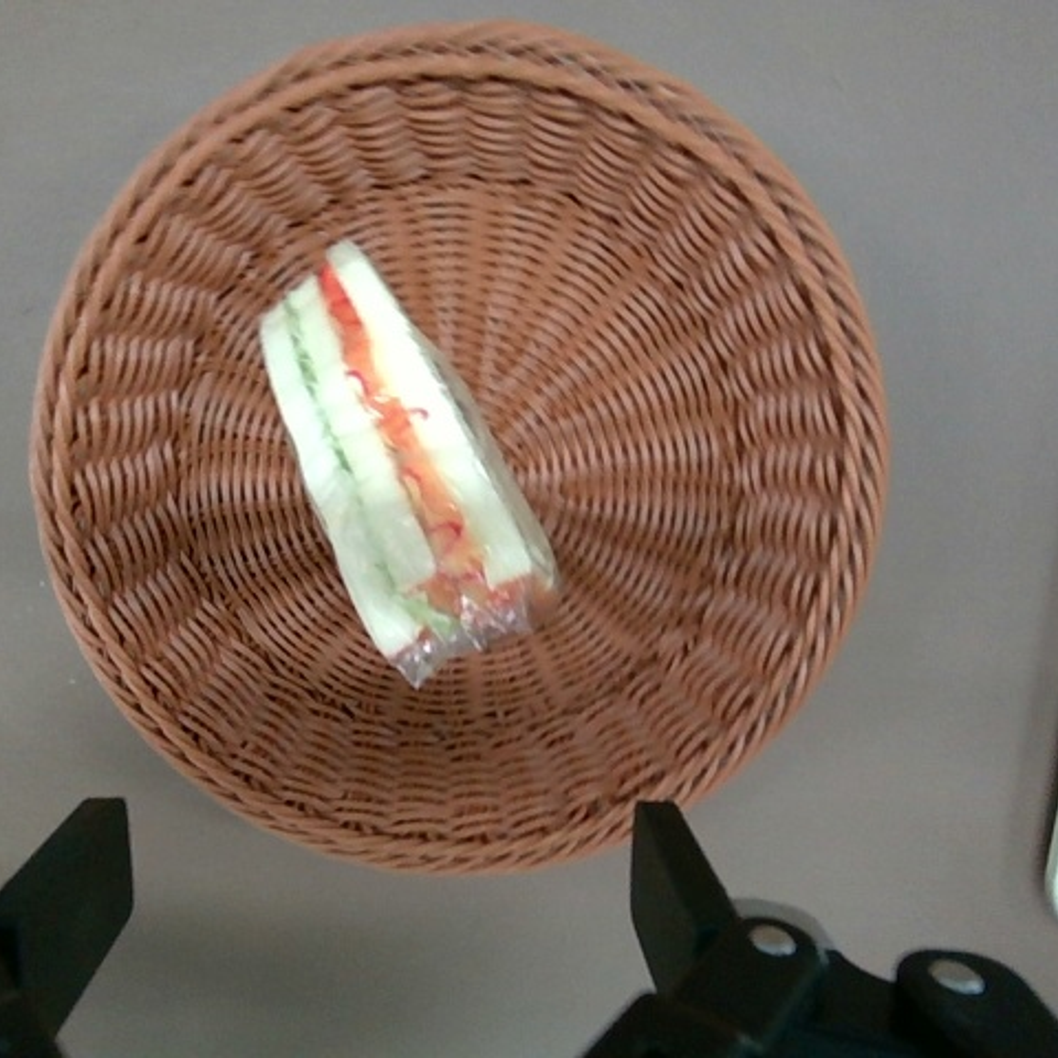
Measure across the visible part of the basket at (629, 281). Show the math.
Actual span ≈ 28.8 cm
Edges: (91, 660), (830, 234)
Span in the image = √((830 - 91)² + (660 - 234)²) = 853 px
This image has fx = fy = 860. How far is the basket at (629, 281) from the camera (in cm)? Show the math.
Depth = focal length · actual span / span in the image = 860 · 28.8 / 853 = 29.0 cm
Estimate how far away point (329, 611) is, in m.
0.340
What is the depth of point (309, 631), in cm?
34.4
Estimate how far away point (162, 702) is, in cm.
31.2
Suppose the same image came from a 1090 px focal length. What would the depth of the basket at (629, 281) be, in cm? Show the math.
Depth = focal length · actual span / span in the image = 1090 · 28.8 / 853 = 36.8 cm
